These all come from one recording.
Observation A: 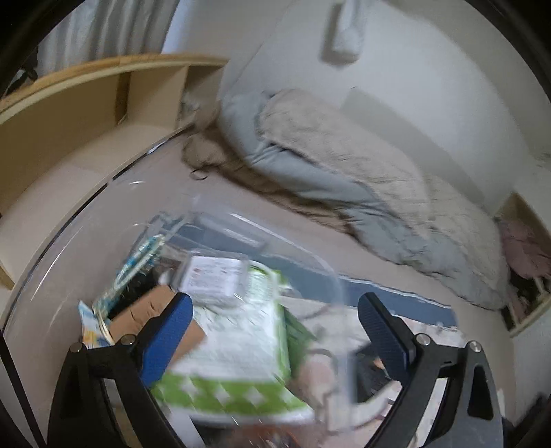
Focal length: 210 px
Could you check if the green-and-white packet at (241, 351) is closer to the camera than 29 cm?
Yes
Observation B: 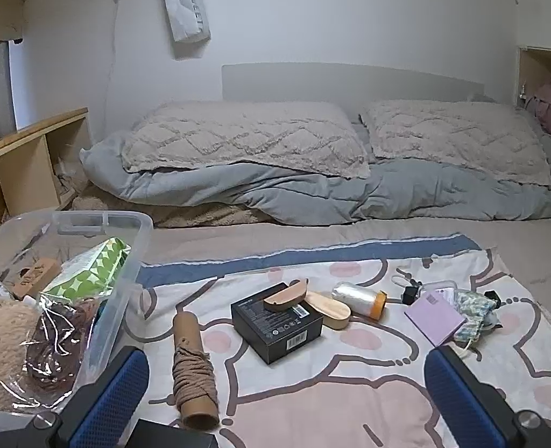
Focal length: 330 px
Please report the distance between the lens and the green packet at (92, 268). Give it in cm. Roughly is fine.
37 cm
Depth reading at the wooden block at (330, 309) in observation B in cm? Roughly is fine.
51 cm
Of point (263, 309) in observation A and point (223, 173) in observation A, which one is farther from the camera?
Point (223, 173) in observation A
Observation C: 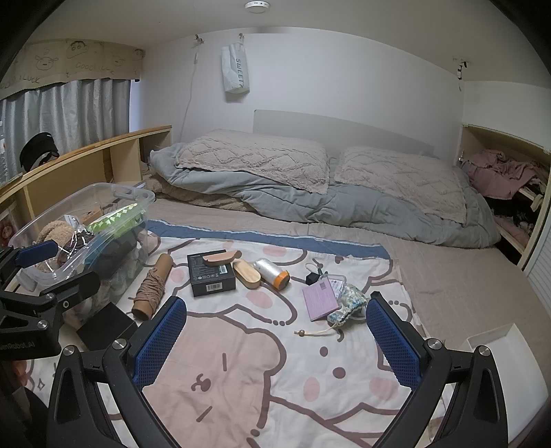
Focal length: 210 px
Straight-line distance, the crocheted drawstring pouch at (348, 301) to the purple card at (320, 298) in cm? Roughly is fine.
7 cm
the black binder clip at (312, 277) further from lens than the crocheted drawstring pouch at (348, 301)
Yes
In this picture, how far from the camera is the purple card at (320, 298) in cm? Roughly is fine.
44 cm
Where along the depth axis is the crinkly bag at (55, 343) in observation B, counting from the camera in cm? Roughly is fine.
24 cm
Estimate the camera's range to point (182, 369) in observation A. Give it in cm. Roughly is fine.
14 cm
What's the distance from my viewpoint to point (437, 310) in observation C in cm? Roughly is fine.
42 cm
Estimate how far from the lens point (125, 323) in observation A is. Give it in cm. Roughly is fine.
14 cm
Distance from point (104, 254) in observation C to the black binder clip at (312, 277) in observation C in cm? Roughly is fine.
48 cm
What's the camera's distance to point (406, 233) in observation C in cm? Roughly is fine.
75 cm
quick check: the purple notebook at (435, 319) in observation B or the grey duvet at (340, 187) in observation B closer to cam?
The purple notebook
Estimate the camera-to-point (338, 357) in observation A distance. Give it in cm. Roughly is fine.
34 cm
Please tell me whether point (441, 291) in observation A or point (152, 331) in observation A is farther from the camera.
Point (441, 291) in observation A
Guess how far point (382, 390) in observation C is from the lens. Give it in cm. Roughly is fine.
26 cm
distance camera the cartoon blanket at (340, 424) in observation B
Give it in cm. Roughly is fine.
33 cm
